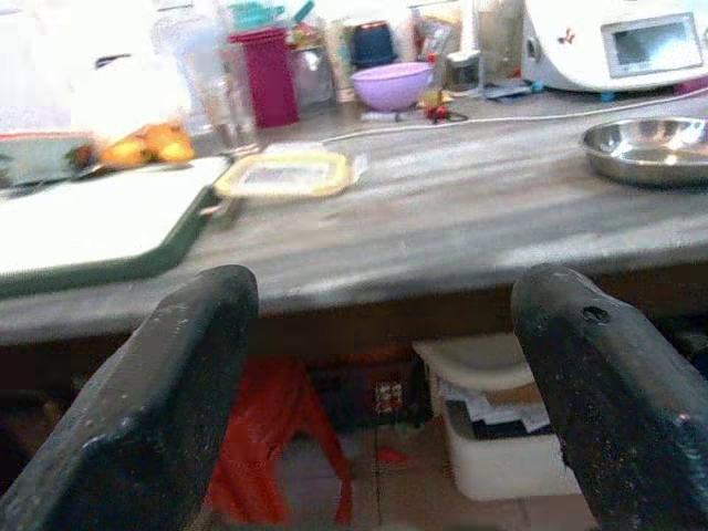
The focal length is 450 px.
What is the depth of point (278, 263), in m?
0.355
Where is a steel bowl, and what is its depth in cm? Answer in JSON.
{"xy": [653, 152], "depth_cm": 40.6}
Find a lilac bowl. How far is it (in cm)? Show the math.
Pixel: (389, 87)
Opposite edges: (357, 92), (430, 82)
Apparent size = √((430 − 357)² + (92 − 82)²) = 74 px
Actual size ≈ 12.1 cm
Distance from the camera = focal length × actual size ÷ apparent size = 450 × 12.1 ÷ 74 = 73.6 cm
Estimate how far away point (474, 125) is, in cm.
61.2
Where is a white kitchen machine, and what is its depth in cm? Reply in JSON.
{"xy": [583, 44], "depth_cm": 62.5}
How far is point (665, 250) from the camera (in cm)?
30.1
